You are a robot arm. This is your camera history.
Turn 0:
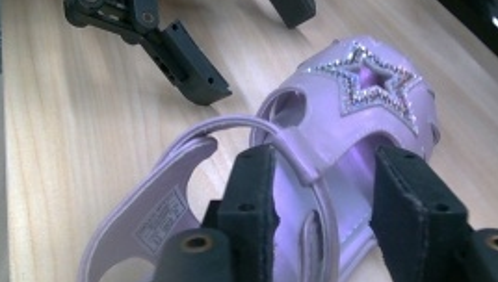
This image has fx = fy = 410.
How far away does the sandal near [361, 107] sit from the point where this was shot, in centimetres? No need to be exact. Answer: 13 centimeters.
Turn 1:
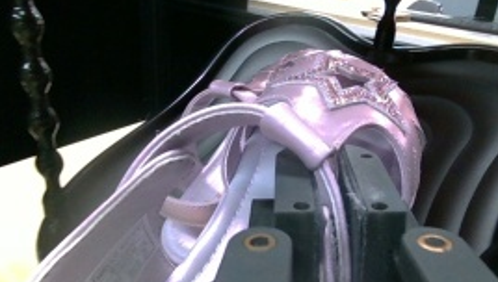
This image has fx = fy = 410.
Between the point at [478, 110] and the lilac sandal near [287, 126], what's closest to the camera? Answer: The lilac sandal near [287, 126].
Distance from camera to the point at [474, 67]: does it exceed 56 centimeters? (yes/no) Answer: No.
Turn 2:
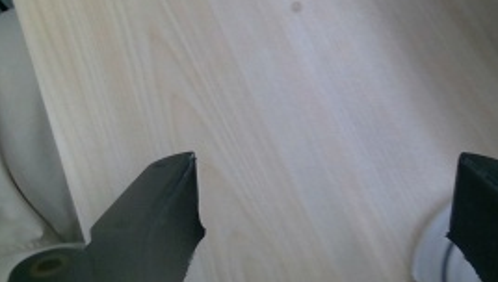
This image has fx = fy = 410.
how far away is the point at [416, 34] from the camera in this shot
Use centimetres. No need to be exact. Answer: 20 centimeters.
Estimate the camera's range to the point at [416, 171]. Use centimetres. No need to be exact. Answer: 19 centimeters.
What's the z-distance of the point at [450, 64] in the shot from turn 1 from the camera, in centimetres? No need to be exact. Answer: 30 centimeters.
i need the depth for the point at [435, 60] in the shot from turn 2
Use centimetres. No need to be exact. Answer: 20 centimeters.
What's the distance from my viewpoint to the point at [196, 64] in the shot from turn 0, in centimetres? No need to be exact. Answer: 18 centimeters.
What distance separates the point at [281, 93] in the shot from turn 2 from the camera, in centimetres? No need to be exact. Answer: 21 centimeters.
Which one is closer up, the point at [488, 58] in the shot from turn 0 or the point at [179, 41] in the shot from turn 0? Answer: The point at [179, 41] in the shot from turn 0.
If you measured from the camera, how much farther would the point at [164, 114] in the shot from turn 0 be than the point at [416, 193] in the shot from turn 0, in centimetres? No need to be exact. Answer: 12 centimeters.
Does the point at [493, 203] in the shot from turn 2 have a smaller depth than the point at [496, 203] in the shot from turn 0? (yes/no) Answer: Yes.
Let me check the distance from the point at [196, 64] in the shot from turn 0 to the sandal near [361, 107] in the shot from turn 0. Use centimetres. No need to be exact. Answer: 8 centimeters.
